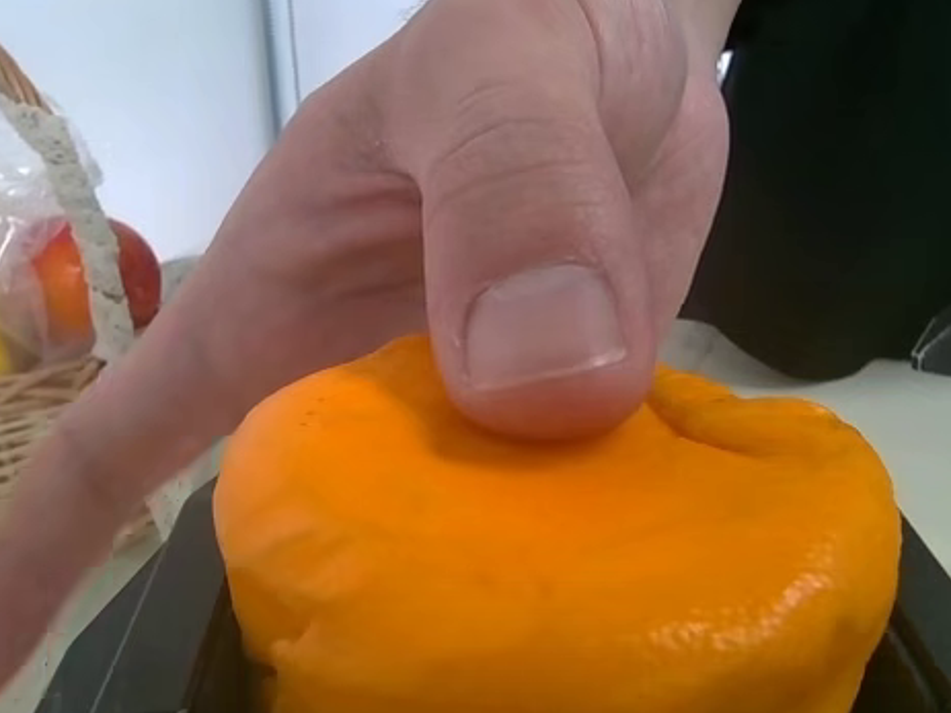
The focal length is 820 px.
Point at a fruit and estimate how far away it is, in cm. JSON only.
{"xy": [555, 609], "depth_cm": 5.5}
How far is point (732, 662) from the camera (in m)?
0.05
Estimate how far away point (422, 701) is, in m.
0.05
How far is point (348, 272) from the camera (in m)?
0.13
